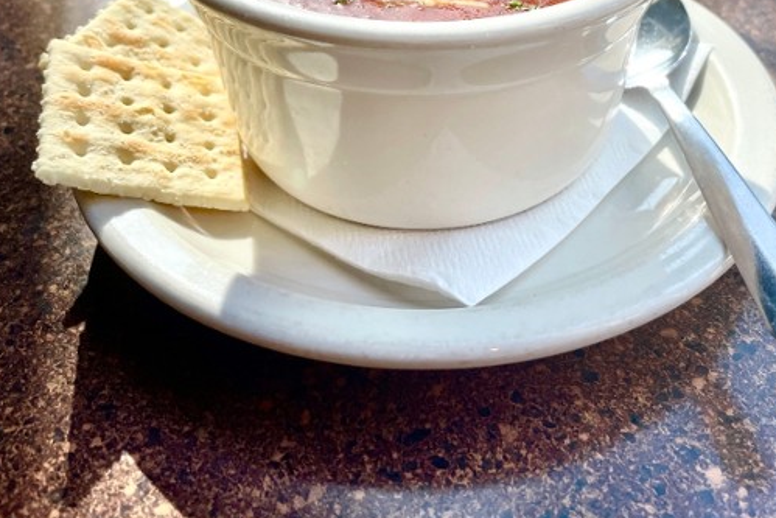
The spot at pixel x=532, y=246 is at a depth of twelve inches.
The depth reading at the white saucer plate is eleven inches.
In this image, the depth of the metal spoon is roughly twelve inches.
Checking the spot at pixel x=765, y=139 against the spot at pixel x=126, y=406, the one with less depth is the spot at pixel x=126, y=406.
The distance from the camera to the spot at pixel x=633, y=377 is twelve inches.
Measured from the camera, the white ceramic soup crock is eleven inches away.
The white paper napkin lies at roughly twelve inches from the camera.
